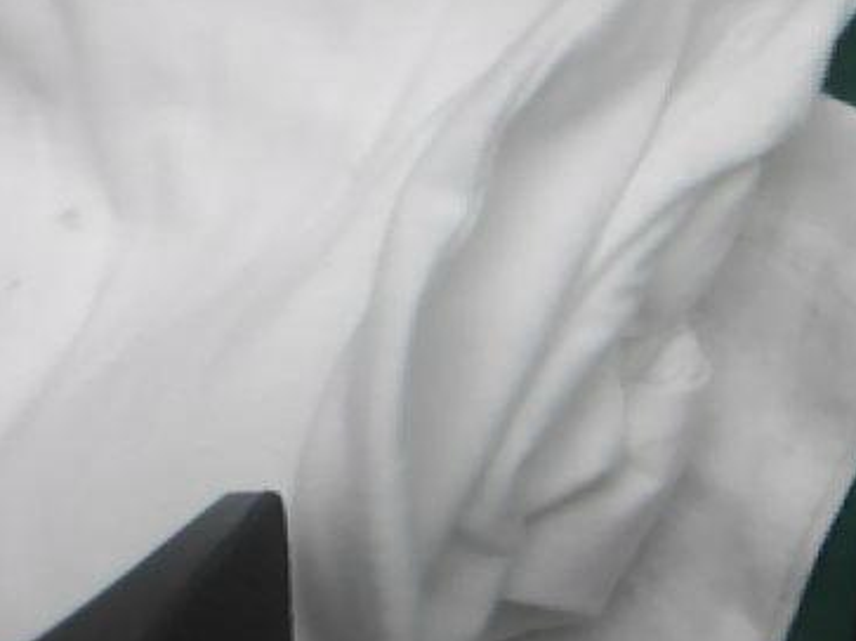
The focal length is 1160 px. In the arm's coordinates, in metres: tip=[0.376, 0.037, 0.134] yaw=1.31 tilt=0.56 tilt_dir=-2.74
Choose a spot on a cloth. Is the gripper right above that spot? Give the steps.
Cloth: pixel (588, 227)
Going straight down, the gripper lands at: (699, 515)
Gap right in the picture ≈ -0.009 m
Gap up in the picture ≈ 0.040 m
Picture right, in the arm's axes = (cos(yaw), sin(yaw)) = (cos(1.31), sin(1.31)) = (0.258, 0.966)
Picture up, in the arm's axes = (-sin(yaw), cos(yaw)) = (-0.966, 0.258)
Move = gap right × picture right + gap up × picture up = -0.009 × (0.258, 0.966) + 0.040 × (-0.966, 0.258) = (-0.041, 0.002) m
Goal = tip + move = (0.376, 0.037) + (-0.041, 0.002) = (0.335, 0.039) m
Length of the move = √((-0.041)² + 0.002²) = 0.041 m
Lined up (within 0.02 m)? 0.041 ≥ 0.02, so no
